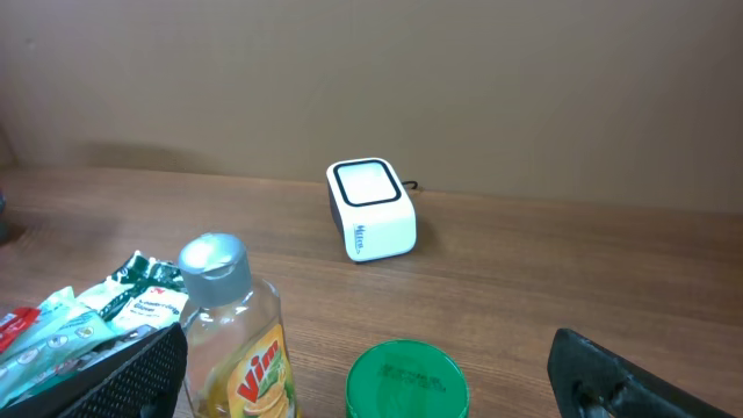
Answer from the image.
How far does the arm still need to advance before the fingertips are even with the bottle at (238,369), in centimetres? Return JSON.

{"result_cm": 6.6}

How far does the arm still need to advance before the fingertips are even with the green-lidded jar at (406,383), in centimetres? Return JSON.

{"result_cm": 7.3}

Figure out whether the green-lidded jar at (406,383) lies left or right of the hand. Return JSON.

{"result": "right"}

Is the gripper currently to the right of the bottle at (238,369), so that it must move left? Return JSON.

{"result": true}

